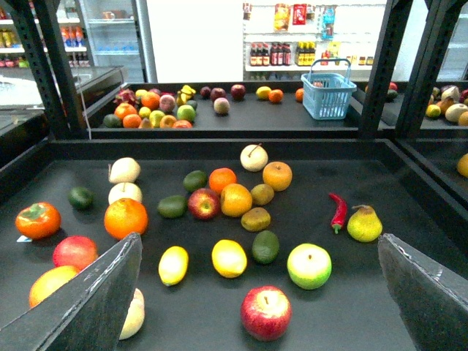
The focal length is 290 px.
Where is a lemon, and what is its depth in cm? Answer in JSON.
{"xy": [228, 257], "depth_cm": 56.9}
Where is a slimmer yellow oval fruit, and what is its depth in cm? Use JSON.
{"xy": [173, 265], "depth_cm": 56.3}
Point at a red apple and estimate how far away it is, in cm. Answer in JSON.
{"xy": [265, 312], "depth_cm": 45.1}
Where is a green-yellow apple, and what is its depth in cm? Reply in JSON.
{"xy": [308, 265], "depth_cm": 54.3}
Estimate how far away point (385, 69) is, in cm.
93.5
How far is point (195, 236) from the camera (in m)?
0.690
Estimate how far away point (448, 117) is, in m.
1.346
